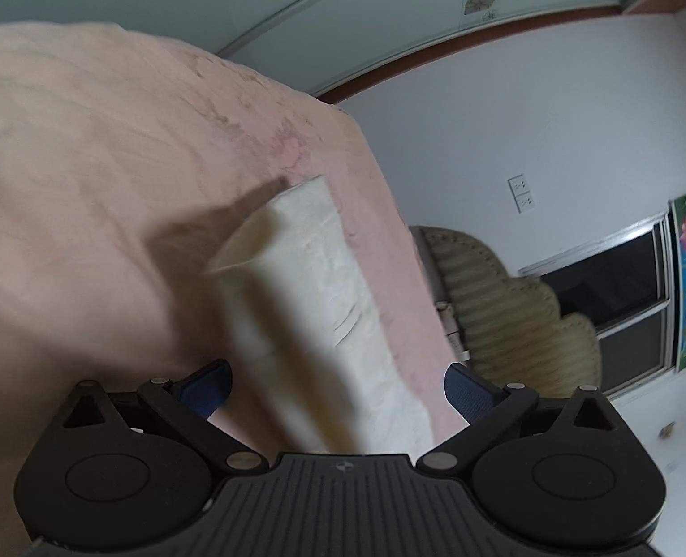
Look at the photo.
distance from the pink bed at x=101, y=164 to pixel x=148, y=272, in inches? 2.3 inches
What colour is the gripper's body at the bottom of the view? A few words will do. Black or dark grey
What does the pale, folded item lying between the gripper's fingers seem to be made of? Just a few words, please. Soft fabric
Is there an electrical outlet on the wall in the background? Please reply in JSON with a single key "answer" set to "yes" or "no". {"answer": "yes"}
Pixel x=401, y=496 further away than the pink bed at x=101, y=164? nope
